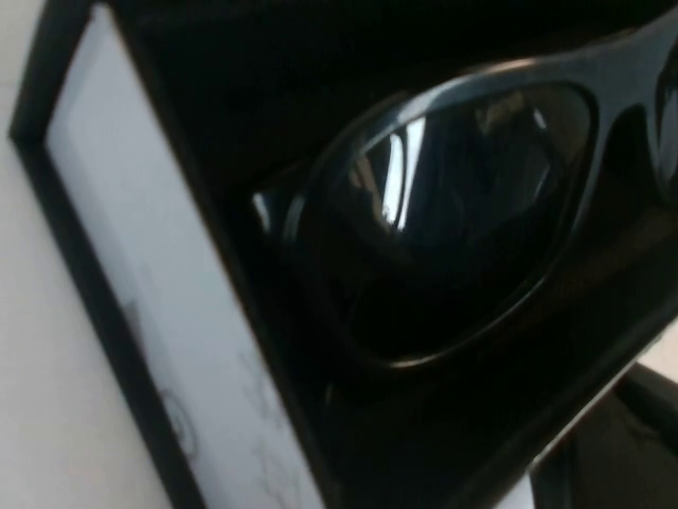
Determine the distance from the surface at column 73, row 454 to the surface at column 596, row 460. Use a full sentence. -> The segment joining the surface at column 73, row 454 and the surface at column 596, row 460 has a length of 2.8 in.
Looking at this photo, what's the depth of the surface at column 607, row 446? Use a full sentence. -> Judging by eye, the surface at column 607, row 446 is 3.1 in from the camera.
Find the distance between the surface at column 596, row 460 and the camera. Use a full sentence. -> The surface at column 596, row 460 is at a depth of 3.0 in.
